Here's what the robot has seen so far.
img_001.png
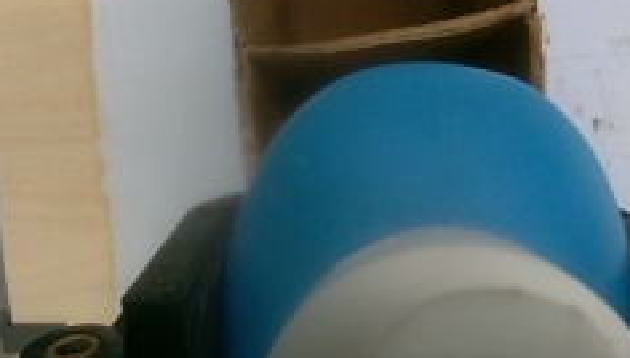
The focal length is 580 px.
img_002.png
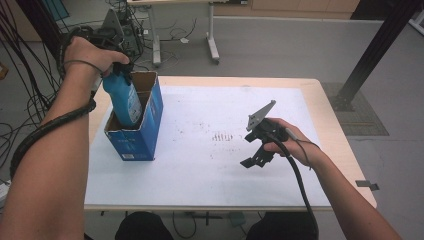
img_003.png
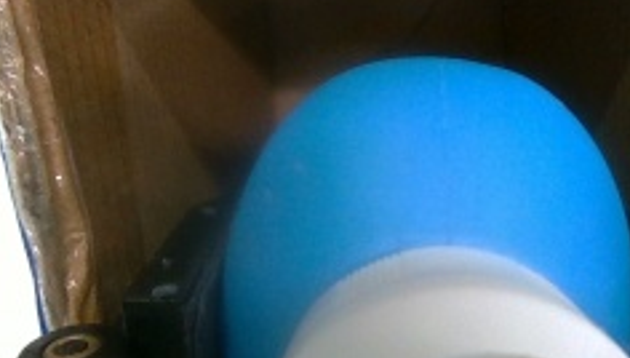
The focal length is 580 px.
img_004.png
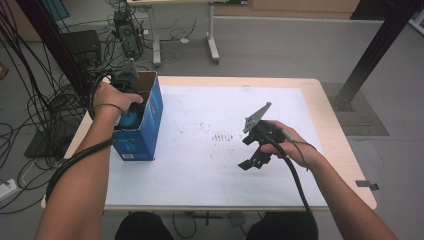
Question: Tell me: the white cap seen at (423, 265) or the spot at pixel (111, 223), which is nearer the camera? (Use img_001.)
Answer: the white cap seen at (423, 265)

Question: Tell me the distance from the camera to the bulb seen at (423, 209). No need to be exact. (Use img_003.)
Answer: about 68mm

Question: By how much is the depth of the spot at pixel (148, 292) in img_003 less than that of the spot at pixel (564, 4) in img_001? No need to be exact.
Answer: 268mm

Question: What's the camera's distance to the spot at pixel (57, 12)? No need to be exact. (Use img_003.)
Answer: about 81mm

